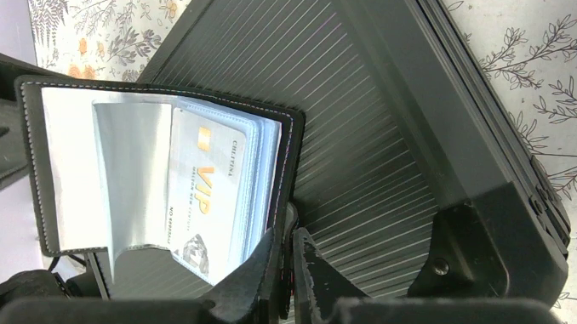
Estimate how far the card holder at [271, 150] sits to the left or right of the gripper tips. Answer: Left by 0.3 inches.
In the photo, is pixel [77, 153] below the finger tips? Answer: No.
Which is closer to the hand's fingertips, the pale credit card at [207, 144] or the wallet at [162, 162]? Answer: The pale credit card.
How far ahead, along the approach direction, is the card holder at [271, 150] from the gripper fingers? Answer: 1.3 inches.
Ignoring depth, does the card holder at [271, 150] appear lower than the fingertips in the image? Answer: No.
